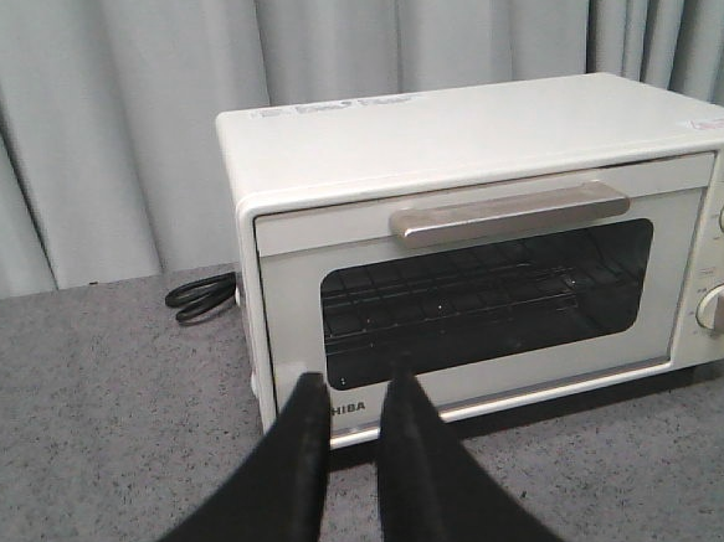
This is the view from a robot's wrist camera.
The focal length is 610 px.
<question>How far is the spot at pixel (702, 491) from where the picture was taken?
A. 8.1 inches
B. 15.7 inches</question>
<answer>B. 15.7 inches</answer>
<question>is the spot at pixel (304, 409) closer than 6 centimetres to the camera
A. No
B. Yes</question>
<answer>A. No</answer>
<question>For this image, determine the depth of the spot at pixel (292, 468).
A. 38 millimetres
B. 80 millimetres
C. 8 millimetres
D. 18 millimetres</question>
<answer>B. 80 millimetres</answer>
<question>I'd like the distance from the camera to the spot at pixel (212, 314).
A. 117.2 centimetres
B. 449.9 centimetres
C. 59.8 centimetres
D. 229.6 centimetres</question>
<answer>C. 59.8 centimetres</answer>
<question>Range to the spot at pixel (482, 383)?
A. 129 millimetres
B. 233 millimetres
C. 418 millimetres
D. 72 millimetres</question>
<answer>C. 418 millimetres</answer>
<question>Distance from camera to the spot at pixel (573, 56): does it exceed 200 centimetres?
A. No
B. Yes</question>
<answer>A. No</answer>
